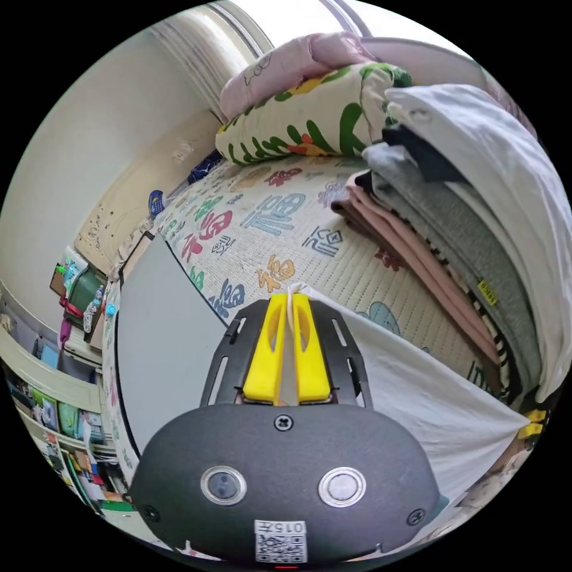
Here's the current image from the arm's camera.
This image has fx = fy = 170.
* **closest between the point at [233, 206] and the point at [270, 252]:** The point at [270, 252].
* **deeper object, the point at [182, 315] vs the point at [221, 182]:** The point at [221, 182].
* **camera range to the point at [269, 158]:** 41 inches.
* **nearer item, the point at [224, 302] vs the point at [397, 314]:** The point at [397, 314].
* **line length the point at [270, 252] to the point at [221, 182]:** 47 inches.
